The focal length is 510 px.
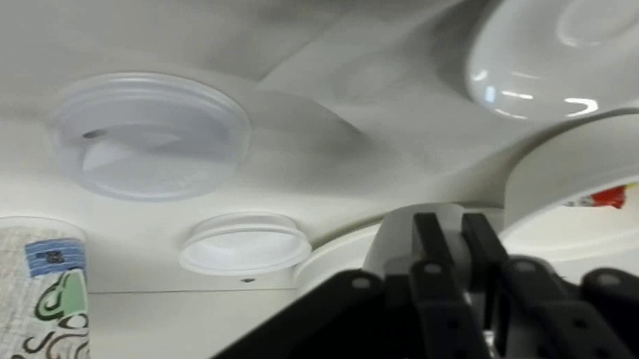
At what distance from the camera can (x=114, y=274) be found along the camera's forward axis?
0.422 metres

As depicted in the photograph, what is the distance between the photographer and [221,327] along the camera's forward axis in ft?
1.628

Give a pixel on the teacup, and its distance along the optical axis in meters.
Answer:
(392, 241), 0.180 meters

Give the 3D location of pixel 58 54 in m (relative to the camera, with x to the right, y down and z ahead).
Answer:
(-0.096, -0.046, 0.197)

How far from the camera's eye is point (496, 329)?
12.9 cm

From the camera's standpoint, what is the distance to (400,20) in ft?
0.624

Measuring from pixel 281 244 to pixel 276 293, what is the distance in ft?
0.551

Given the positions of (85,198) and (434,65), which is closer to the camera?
(434,65)

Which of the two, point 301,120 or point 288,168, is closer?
point 301,120

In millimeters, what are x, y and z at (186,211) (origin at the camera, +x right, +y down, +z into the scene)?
(-84, 21, 332)

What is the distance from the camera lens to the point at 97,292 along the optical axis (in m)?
0.461

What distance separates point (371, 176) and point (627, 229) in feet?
0.654

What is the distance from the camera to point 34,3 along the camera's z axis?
0.576ft

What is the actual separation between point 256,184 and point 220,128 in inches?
3.14

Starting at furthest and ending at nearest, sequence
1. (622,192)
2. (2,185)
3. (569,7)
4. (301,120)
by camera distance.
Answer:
(622,192) > (2,185) > (301,120) > (569,7)

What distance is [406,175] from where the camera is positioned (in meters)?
0.316

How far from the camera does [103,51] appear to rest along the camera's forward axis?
0.649 feet

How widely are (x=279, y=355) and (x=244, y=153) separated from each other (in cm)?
17.7
